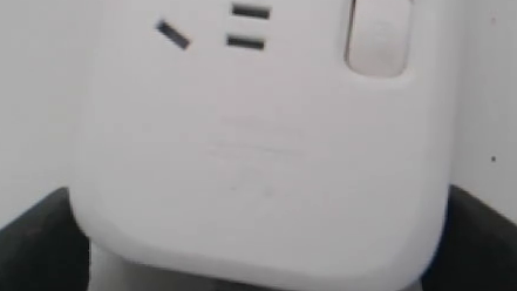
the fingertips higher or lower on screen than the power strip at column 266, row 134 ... lower
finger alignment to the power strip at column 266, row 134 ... right: 0.00m / up: 0.03m
